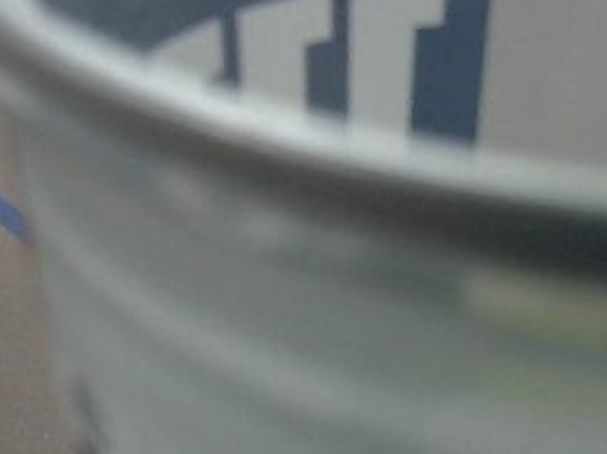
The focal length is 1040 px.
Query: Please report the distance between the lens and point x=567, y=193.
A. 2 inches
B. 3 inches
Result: B
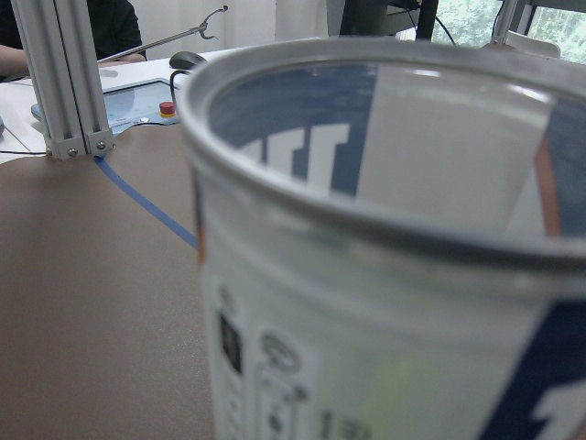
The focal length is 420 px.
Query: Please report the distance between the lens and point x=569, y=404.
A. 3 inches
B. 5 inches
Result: B
